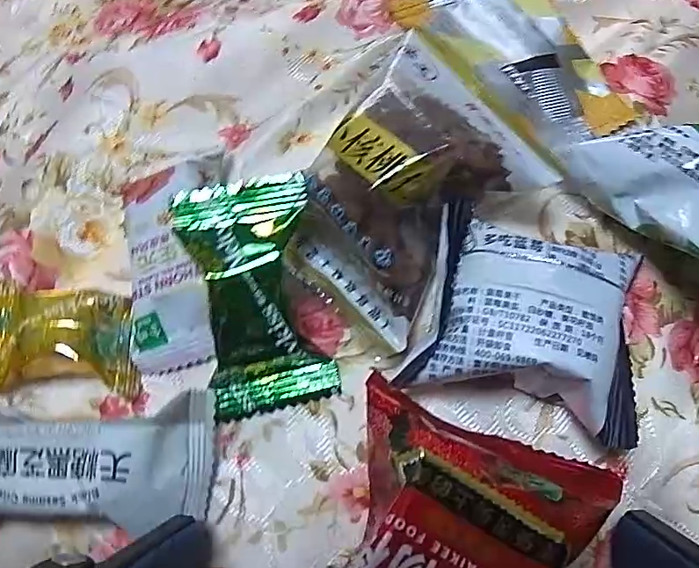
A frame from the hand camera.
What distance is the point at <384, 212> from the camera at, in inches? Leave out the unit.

6.0

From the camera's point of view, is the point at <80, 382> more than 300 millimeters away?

no

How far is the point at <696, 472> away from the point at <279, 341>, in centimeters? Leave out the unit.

10.7

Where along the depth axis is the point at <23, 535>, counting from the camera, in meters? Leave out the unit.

0.150

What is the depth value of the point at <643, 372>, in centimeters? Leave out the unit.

15.2

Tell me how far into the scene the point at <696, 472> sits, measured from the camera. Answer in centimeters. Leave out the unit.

13.9

